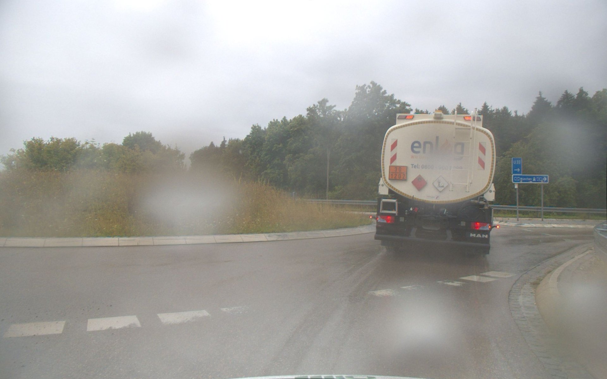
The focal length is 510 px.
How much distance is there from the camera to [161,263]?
14.8 meters

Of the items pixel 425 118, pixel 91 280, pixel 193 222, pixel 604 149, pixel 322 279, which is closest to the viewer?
pixel 322 279

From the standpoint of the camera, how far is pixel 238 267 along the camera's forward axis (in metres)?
15.4

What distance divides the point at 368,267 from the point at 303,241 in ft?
16.4

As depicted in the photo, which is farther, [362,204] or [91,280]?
[91,280]

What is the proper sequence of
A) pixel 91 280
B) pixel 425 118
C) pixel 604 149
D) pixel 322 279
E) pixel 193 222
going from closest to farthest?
pixel 322 279
pixel 425 118
pixel 91 280
pixel 193 222
pixel 604 149

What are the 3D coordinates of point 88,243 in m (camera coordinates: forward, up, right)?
(11.74, -1.25, -5.06)

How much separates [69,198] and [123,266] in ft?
9.89

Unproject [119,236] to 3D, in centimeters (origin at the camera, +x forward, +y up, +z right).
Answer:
(1445, -135, -535)

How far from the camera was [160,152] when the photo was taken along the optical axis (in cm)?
1499

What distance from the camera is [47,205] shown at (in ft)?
49.0

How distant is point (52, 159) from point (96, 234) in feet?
30.9

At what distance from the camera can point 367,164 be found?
11.1 m

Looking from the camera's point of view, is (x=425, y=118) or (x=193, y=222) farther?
(x=193, y=222)

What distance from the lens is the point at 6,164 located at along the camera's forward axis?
21.9m

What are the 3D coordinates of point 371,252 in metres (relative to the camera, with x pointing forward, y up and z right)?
(10.83, -1.34, 1.34)

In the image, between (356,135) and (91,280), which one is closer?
(356,135)

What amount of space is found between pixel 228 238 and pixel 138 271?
2.70m

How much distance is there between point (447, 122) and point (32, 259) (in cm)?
872

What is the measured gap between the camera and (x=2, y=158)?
22.0 metres

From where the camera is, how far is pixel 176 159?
15.4 metres

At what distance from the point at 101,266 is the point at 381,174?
8402mm

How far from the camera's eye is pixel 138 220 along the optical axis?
14736 millimetres
